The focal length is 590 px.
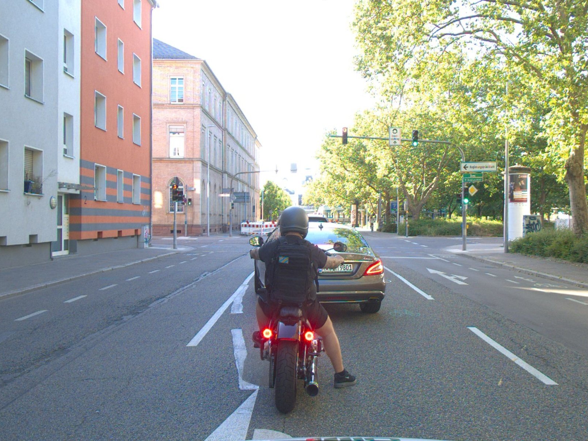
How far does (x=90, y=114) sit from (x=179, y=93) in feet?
109

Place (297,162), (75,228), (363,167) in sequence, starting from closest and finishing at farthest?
(75,228)
(297,162)
(363,167)

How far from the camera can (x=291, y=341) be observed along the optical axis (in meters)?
4.45

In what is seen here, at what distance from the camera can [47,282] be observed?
14483mm

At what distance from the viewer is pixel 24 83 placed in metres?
17.7

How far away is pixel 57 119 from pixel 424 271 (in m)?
12.9

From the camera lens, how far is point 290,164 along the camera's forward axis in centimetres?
5180

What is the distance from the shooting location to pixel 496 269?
62.7 ft

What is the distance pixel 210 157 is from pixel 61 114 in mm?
33643

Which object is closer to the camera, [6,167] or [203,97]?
[6,167]

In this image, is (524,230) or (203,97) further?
(203,97)

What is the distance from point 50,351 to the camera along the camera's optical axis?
23.8 ft

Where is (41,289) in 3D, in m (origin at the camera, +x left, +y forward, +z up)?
(5.73, 13.78, -1.48)

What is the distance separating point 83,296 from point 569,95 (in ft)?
56.6

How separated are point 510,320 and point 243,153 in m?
68.9

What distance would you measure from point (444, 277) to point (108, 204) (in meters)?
15.0

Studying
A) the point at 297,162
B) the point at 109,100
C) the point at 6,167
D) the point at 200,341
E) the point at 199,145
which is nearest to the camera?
the point at 200,341

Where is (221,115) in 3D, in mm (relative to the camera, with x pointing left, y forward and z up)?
(7279, 60060, 10077)

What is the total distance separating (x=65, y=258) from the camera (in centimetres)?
2091

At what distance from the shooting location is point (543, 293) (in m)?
12.7

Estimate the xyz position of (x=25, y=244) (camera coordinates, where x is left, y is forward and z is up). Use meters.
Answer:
(7.90, 17.92, -0.67)

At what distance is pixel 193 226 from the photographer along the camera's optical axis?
48.5 meters

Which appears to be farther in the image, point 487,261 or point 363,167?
point 363,167
